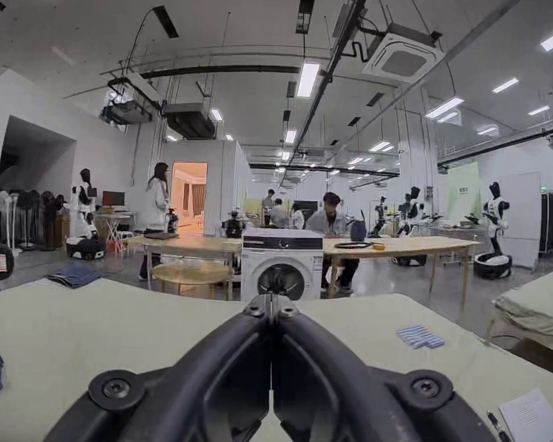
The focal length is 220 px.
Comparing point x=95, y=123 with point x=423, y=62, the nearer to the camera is point x=423, y=62.
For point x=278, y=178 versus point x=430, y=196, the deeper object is point x=278, y=178.
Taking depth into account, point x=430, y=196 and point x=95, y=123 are 9.5 metres apart.
